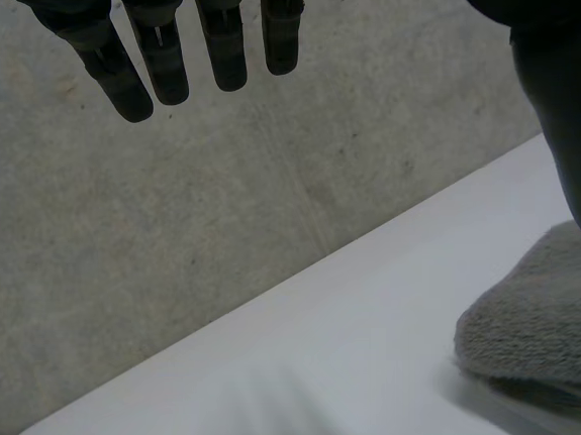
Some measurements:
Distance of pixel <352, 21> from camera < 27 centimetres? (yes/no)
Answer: No
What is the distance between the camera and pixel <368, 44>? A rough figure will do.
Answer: 69 centimetres
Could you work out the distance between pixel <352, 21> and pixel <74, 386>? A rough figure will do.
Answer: 74 centimetres
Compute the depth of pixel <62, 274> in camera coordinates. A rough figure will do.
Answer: 58 centimetres
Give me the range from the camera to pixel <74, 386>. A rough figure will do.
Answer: 61 centimetres
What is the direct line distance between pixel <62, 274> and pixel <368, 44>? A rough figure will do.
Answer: 61 centimetres
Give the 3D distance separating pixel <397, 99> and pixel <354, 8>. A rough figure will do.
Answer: 17 centimetres
